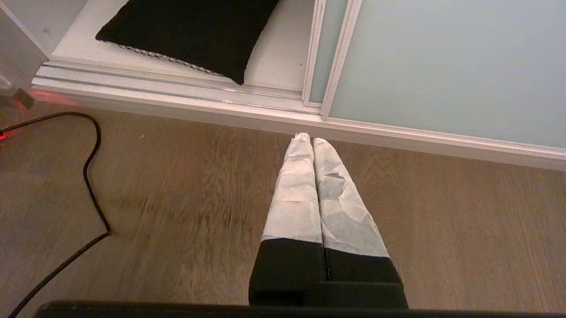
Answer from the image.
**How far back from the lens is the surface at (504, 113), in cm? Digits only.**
66.4

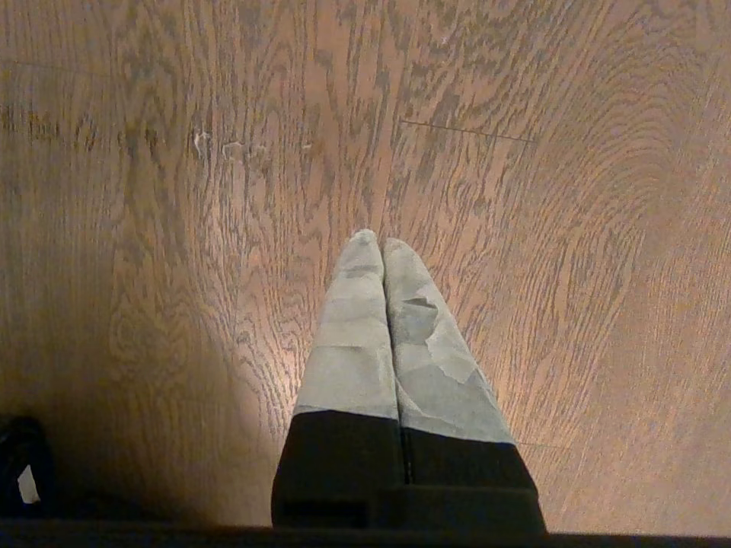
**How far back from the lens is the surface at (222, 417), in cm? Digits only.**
56.1

